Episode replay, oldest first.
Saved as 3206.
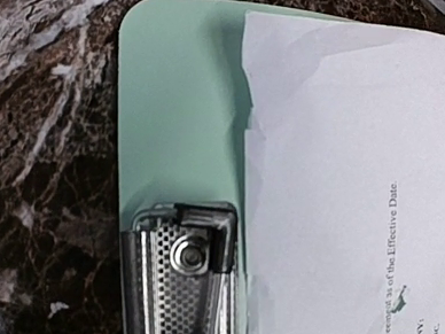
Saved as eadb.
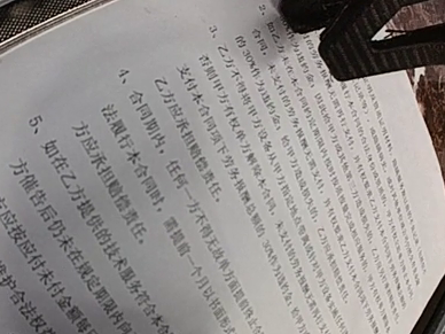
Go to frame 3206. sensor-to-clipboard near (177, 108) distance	10 centimeters
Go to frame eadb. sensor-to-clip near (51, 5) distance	8 centimeters
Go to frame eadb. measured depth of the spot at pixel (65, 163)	9 centimeters
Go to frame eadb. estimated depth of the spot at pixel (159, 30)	10 centimeters
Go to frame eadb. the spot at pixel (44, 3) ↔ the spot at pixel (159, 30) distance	3 centimeters
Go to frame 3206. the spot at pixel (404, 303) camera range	11 centimeters
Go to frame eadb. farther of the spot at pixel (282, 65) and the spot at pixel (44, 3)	the spot at pixel (282, 65)
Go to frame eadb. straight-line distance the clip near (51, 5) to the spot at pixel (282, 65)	8 centimeters
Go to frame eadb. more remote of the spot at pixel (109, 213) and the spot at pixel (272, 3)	the spot at pixel (272, 3)
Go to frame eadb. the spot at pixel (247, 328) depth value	12 centimeters
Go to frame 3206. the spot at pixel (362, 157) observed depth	11 centimeters
